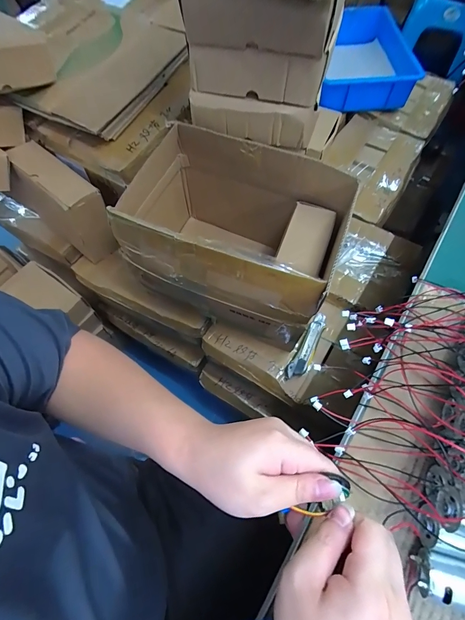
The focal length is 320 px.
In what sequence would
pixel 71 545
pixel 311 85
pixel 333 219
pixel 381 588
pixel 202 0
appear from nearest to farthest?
pixel 381 588
pixel 71 545
pixel 202 0
pixel 311 85
pixel 333 219

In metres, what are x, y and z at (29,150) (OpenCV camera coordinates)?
(-0.408, -0.321, 0.638)

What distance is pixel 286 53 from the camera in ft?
1.467

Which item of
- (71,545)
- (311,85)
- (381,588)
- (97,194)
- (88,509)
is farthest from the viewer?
(97,194)

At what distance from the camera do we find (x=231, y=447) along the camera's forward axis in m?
0.255

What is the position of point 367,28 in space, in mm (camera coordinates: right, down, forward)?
(444, -924, 1039)

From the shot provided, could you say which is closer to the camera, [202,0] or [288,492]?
[288,492]

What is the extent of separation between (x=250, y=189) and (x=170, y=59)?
344 millimetres

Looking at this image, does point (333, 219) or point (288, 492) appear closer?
point (288, 492)

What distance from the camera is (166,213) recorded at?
670mm

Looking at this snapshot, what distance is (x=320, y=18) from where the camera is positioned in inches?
15.33

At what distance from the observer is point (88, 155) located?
0.625m

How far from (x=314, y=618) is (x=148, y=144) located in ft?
2.314

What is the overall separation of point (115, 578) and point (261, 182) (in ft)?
1.967

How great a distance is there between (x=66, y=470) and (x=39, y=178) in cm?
55.7

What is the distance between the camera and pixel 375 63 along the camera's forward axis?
3.742ft

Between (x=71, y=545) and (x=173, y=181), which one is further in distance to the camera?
(x=173, y=181)

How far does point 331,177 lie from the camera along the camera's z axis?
0.494m

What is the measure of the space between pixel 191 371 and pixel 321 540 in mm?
664

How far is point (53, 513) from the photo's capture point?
231 millimetres

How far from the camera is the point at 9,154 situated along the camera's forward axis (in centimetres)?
62.9

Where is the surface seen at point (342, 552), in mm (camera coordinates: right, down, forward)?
(76, 168, 219)

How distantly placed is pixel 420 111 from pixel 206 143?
86.3cm
